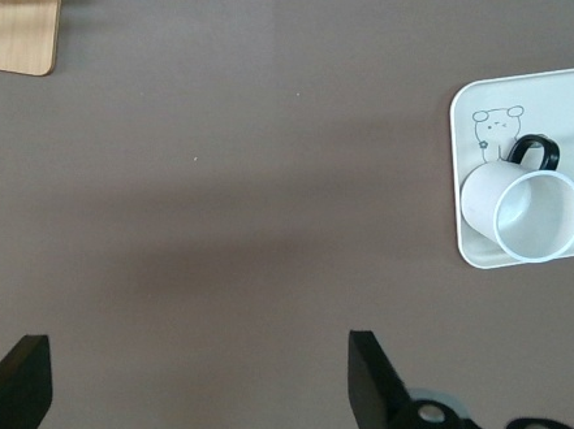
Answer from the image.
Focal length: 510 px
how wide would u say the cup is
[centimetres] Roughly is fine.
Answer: It measures about 10 cm.
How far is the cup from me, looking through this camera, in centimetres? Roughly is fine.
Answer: Around 58 cm.
